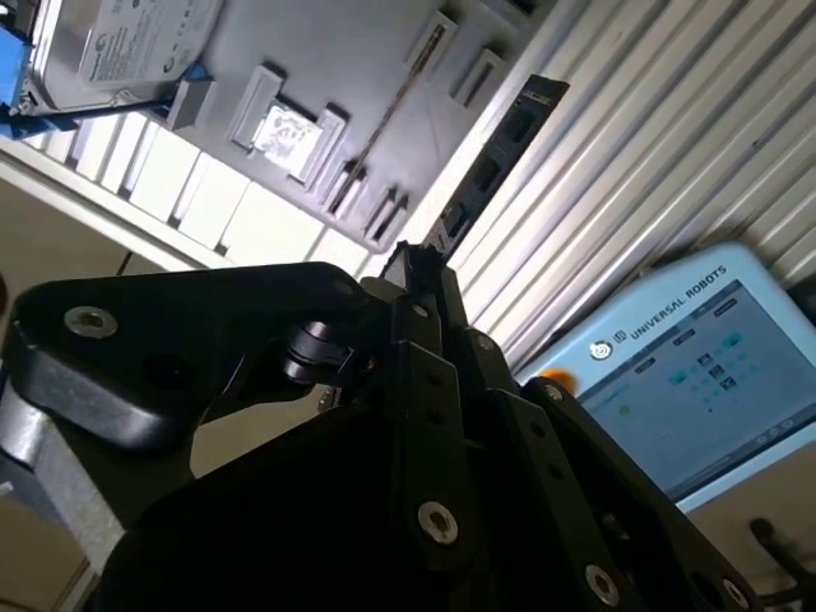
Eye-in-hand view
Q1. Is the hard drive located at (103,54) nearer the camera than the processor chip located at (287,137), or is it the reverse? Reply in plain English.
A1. Closer: the hard drive

